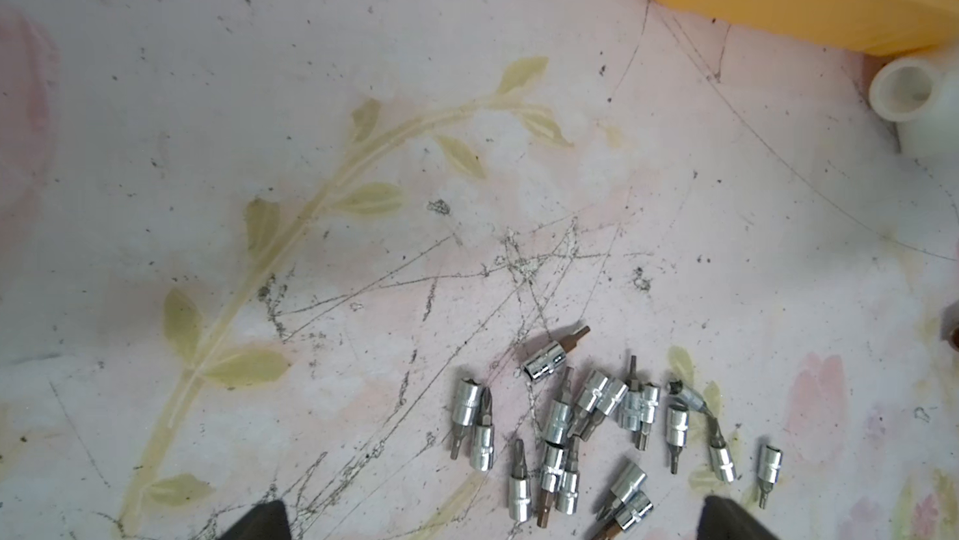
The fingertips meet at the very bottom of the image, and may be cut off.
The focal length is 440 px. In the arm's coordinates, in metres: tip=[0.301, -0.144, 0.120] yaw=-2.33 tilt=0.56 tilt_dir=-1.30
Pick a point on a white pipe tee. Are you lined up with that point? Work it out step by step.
White pipe tee: at (931, 102)
Spot straight below the gripper: (422, 402)
Error right in the image ~ 0.279 m
Error up in the image ~ 0.142 m
Image right, in the arm's axes = (cos(yaw), sin(yaw)) = (cos(-2.33), sin(-2.33)) = (-0.688, -0.725)
Image up, in the arm's axes = (-sin(yaw), cos(yaw)) = (0.725, -0.688)
Move = error right * image right + error up * image up = 0.279 * (-0.688, -0.725) + 0.142 * (0.725, -0.688) = (-0.089, -0.300) m
Target = tip + move = (0.301, -0.144) + (-0.089, -0.300) = (0.212, -0.444) m
Length of the move = sqrt((-0.089)**2 + (-0.300)**2) = 0.313 m
Lined up (within 0.02 m)? 0.313 >= 0.02, so no
